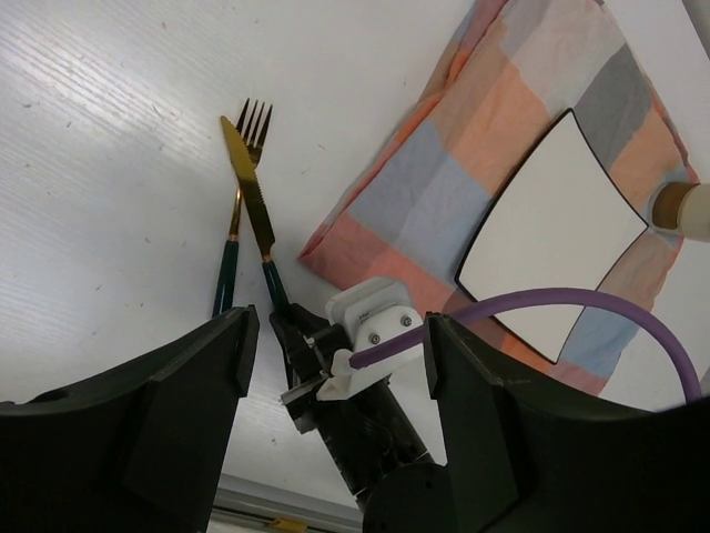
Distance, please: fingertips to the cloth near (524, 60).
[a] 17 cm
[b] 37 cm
b

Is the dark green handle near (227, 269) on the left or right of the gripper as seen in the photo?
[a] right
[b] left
b

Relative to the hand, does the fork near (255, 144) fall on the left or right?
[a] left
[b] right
a

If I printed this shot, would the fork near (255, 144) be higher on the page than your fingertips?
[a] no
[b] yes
b

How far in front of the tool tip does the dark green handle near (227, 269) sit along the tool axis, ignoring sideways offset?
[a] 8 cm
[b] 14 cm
b

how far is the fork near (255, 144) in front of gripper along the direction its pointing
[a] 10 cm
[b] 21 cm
b

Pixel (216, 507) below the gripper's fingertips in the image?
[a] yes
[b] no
a

